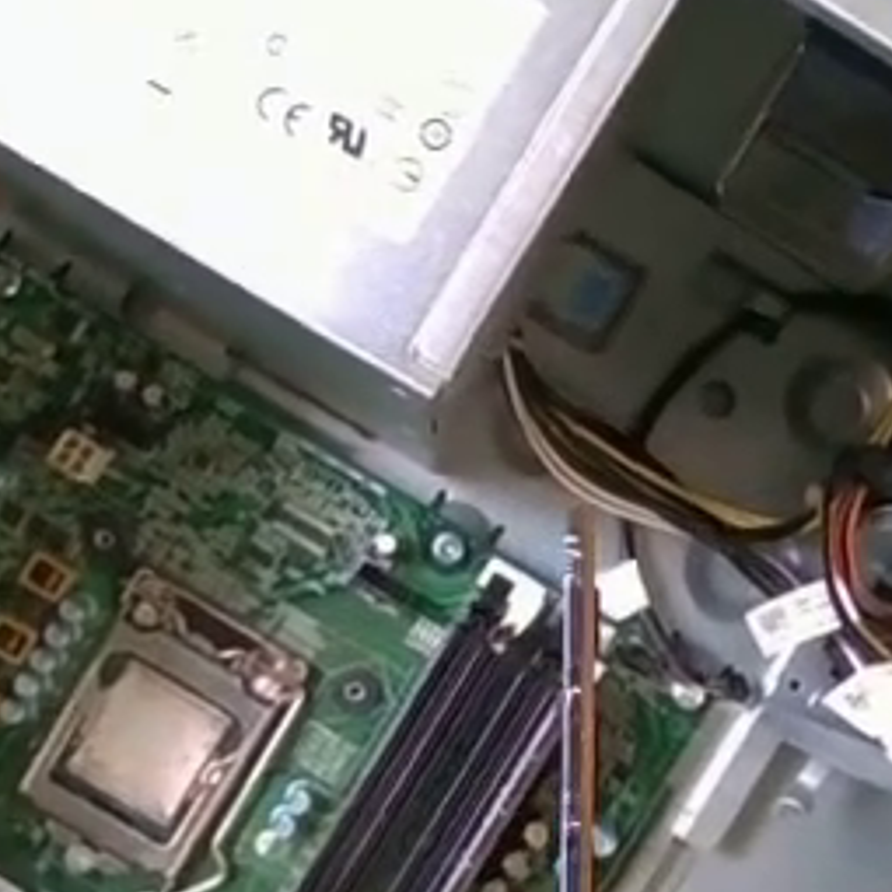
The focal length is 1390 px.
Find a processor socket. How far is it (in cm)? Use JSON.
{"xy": [183, 701], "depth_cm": 34.9}
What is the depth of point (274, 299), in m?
0.211
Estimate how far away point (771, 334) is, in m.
0.364
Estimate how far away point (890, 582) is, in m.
0.351
